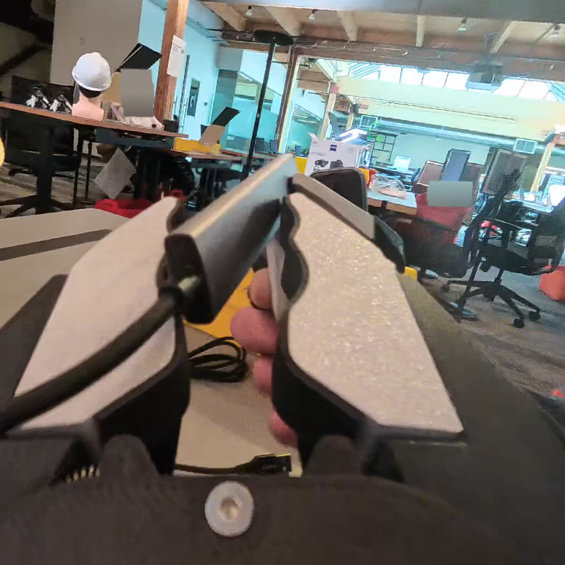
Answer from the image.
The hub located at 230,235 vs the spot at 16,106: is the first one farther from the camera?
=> No.
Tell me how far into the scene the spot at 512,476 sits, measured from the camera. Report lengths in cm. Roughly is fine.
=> ~6 cm.
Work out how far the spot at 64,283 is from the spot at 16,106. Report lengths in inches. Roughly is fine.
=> ~112 in.
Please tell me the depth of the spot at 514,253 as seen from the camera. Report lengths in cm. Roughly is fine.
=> ~306 cm.
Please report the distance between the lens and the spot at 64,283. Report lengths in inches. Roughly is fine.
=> ~3 in.
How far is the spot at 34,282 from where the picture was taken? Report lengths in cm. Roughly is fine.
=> ~50 cm.
